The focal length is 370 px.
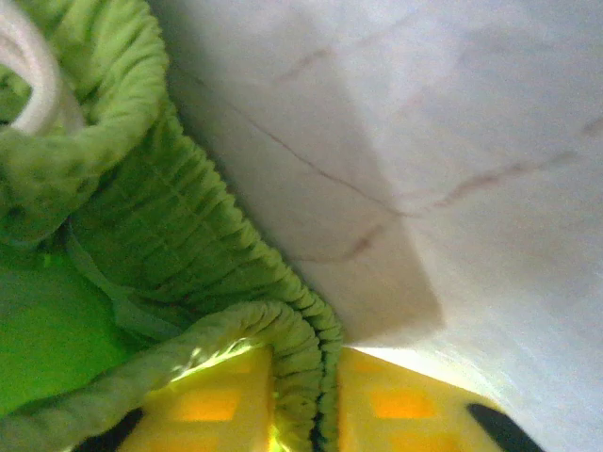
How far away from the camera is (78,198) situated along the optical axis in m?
0.064

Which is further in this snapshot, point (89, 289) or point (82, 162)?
point (89, 289)

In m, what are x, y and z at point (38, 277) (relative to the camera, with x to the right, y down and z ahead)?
(-0.052, 0.010, 0.073)

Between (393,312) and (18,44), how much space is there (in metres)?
0.083

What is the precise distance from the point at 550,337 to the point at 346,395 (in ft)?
0.112

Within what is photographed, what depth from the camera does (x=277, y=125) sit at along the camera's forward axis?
6.1 centimetres

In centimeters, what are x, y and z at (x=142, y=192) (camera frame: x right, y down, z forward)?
(-2.8, -0.6, 6.8)

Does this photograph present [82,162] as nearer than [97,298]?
Yes

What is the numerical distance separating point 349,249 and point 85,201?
0.157ft

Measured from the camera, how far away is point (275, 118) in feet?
0.198

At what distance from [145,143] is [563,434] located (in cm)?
9.0

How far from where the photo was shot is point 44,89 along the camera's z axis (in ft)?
0.204

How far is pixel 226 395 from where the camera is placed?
7.0 cm

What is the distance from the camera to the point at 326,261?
0.074m

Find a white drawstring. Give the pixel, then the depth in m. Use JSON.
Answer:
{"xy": [43, 83], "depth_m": 0.062}

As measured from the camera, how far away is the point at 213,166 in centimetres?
6.9

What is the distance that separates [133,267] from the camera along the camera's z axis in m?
0.076
